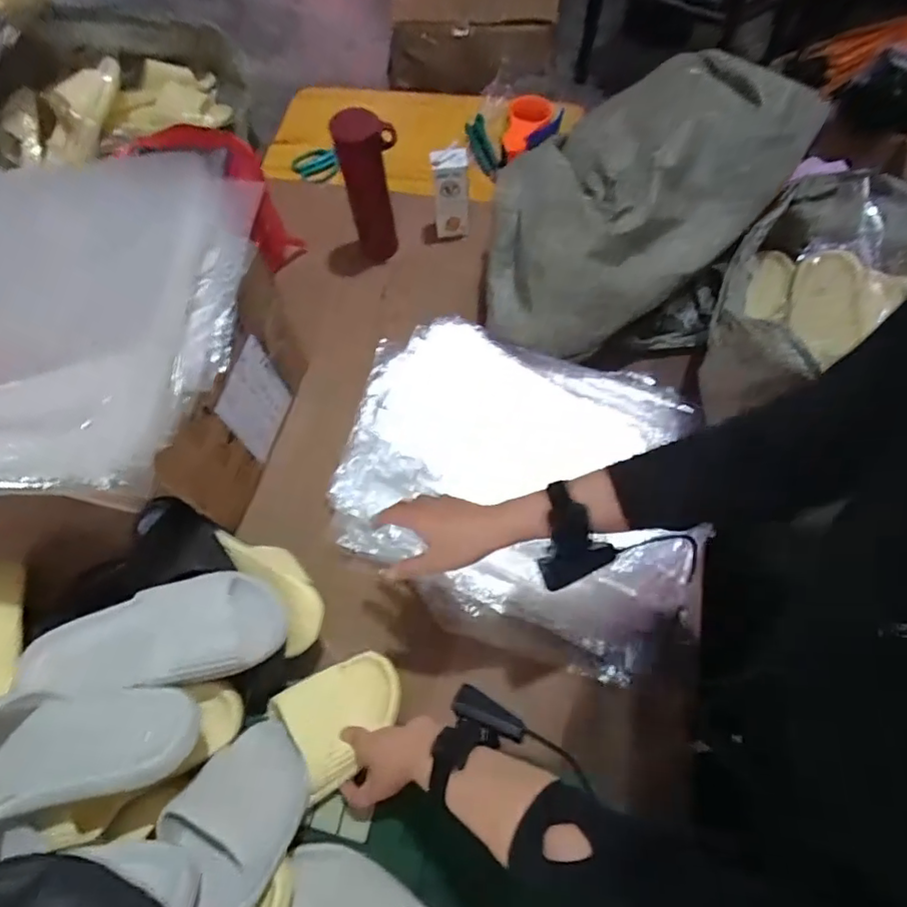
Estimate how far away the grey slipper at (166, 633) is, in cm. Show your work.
Opposite edges: (13, 677), (285, 608)
True size parallel to the image plane ≈ 29.4 cm
Size in the image = √((285 − 13)² + (677 − 608)²) = 281 px
Focal length ≈ 560 px
Depth = focal length × true size ÷ size in the image = 560 × 29.4 ÷ 281 = 58.6 cm
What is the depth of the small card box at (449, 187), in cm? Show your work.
Opposite edges: (448, 146), (456, 239)
True size parallel to the image plane ≈ 14.8 cm
Size in the image = √((456 − 448)² + (239 − 146)²) = 93 px
Depth = focal length × true size ÷ size in the image = 560 × 14.8 ÷ 93 = 89.1 cm
